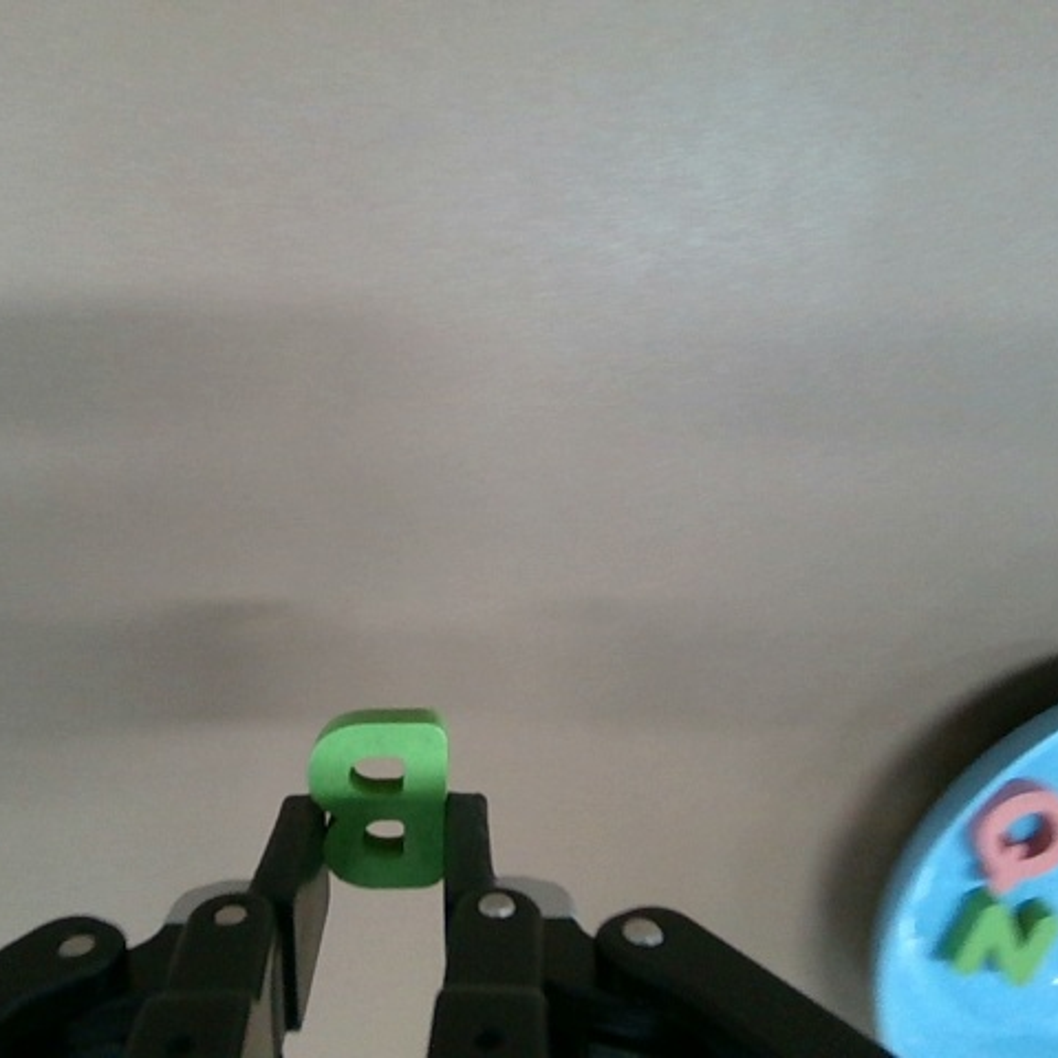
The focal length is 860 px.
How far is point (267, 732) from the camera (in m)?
0.256
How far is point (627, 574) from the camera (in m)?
0.251
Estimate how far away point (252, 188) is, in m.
0.214
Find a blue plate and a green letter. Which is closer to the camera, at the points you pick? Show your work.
Blue plate: pixel (946, 997), depth ≈ 29.5 cm
Green letter: pixel (386, 821), depth ≈ 15.2 cm
Comparison: 15.2 < 29.5
Closer: green letter
